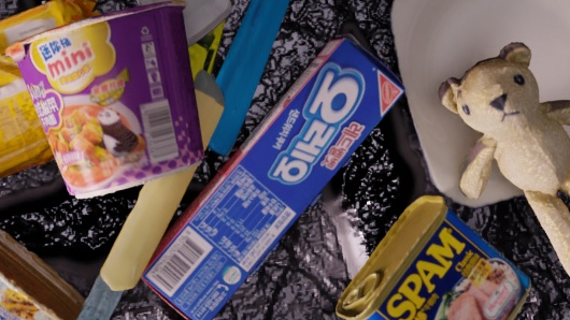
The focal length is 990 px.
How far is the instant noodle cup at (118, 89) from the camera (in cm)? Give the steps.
Edges: (9, 56), (182, 10)
Physical size: about 10.8 cm
Apparent size = sqrt((182 - 9)^2 + (56 - 10)^2) = 179 px
Distance from the camera = focal length * physical size / apparent size = 990 * 10.8 / 179 = 59.7 cm
